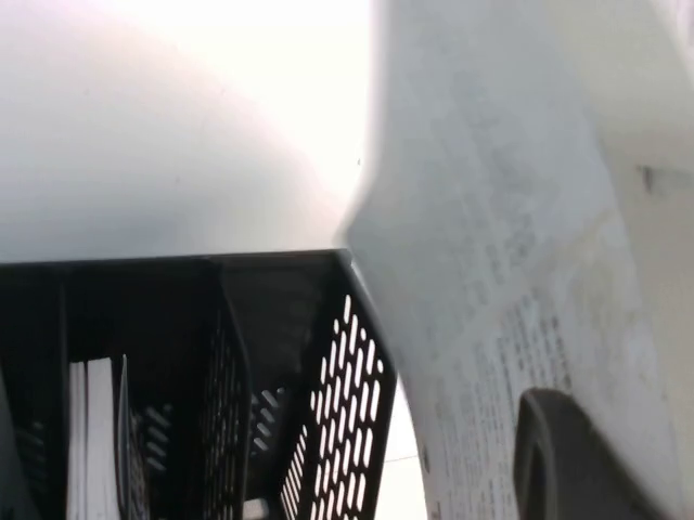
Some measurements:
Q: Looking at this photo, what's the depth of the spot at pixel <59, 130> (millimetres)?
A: 307
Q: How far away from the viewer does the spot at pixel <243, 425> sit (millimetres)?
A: 336
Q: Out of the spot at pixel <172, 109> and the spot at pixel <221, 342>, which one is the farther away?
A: spot at pixel <221, 342>
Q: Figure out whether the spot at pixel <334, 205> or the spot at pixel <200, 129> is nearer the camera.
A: spot at pixel <200, 129>
